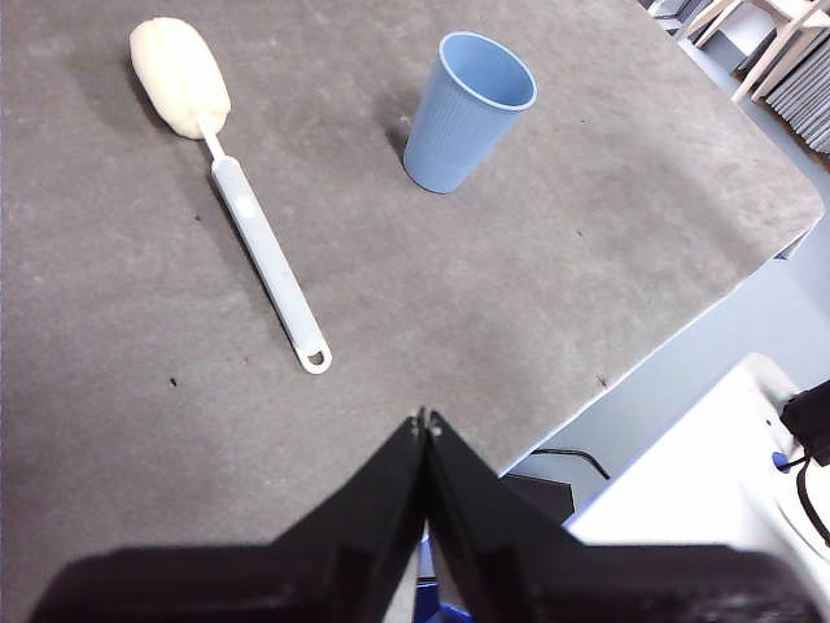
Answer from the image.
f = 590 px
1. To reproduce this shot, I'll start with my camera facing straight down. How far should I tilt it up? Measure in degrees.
approx. 40 deg
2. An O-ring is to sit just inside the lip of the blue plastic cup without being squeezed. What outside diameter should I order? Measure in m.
approx. 0.079 m
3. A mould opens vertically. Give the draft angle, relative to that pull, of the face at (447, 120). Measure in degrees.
approx. 14 deg
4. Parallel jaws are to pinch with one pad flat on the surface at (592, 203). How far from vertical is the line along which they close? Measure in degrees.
approx. 0 deg
